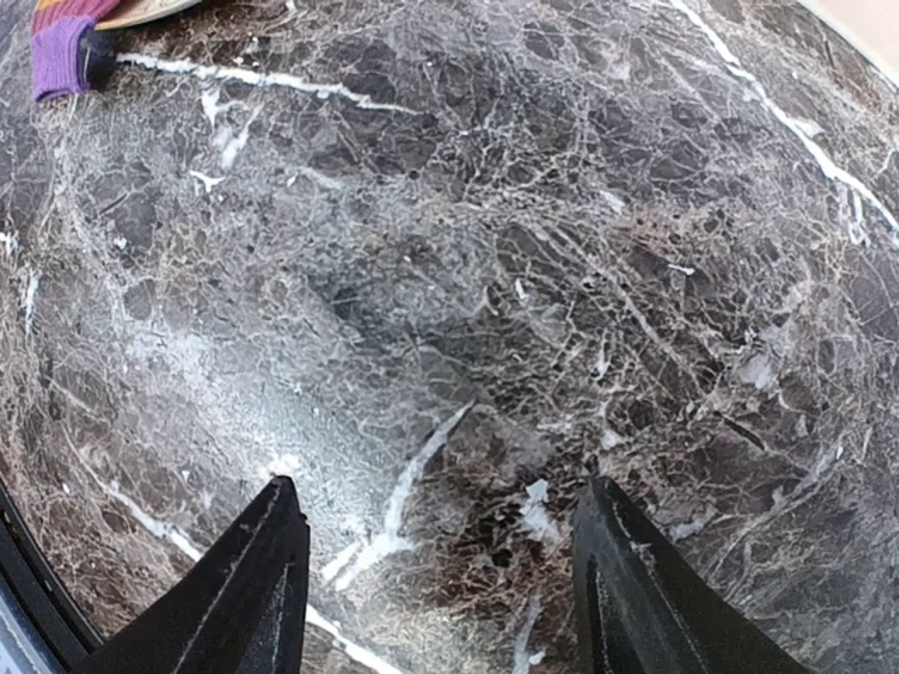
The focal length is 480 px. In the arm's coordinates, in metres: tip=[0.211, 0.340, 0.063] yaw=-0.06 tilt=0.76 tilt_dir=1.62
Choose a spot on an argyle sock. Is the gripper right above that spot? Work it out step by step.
Argyle sock: at (66, 48)
Where the gripper would land: (461, 472)
Error right in the image ≈ -0.178 m
Error up in the image ≈ 0.173 m
Image right, in the arm's axes = (cos(yaw), sin(yaw)) = (cos(-0.06), sin(-0.06)) = (0.998, -0.060)
Image up, in the arm's axes = (-sin(yaw), cos(yaw)) = (0.060, 0.998)
Move = error right · image right + error up · image up = -0.178 · (0.998, -0.060) + 0.173 · (0.060, 0.998) = (-0.167, 0.183) m
Goal = tip + move = (0.211, 0.340) + (-0.167, 0.183) = (0.044, 0.523) m
Distance to move = √((-0.167)² + 0.183²) = 0.248 m
Lined up (within 0.02 m)? 0.248 ≥ 0.02, so no
